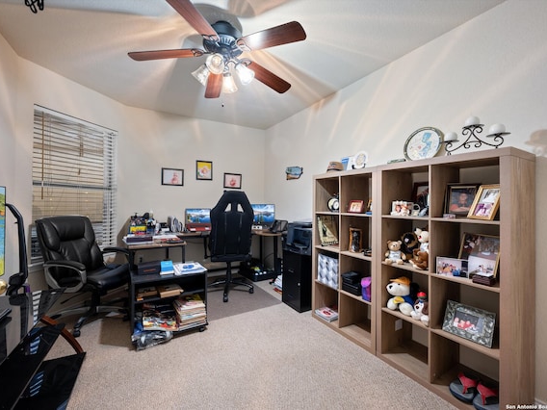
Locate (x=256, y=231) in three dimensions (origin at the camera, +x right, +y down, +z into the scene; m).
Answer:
(-0.24, 0.39, 3.71)

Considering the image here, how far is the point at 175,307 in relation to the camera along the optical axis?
2.34 meters

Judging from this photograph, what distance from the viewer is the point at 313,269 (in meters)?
2.59

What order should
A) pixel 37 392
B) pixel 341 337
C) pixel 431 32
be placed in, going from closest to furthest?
pixel 37 392 → pixel 431 32 → pixel 341 337

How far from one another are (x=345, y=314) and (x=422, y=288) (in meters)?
0.73

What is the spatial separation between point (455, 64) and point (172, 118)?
3455mm

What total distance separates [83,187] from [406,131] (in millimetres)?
3555

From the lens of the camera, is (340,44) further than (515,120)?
Yes

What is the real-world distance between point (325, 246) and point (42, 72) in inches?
129

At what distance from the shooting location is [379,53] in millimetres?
2136

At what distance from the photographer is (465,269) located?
154 cm

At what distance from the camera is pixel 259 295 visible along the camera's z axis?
3157 mm

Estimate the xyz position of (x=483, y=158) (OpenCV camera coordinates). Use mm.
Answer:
(1194, -264, 1374)

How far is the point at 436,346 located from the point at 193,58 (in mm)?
2981

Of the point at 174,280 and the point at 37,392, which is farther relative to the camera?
the point at 174,280

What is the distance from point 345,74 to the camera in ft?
8.19

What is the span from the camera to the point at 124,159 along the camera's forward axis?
3.39m

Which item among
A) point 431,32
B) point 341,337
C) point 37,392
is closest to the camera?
point 37,392

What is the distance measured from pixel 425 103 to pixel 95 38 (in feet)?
8.85

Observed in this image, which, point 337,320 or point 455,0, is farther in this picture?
point 337,320

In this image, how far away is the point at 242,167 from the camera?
435 cm

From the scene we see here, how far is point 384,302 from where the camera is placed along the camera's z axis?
195cm

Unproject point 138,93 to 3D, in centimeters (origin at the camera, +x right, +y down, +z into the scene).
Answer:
(-162, -133, 304)
